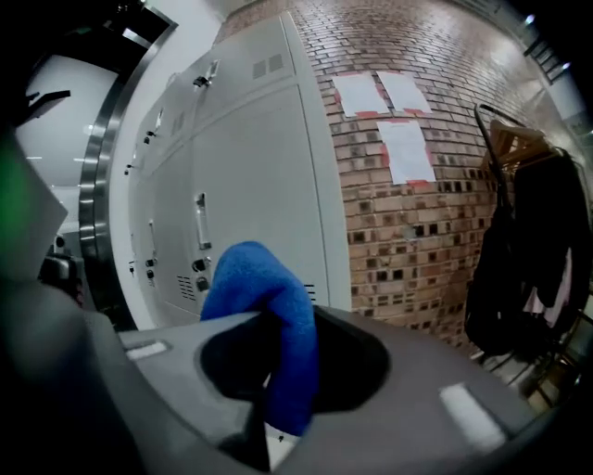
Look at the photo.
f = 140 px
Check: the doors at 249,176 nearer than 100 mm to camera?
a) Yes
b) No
b
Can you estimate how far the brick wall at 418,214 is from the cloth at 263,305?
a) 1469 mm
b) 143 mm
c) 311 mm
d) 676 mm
d
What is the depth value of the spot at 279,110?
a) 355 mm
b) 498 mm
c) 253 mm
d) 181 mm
d
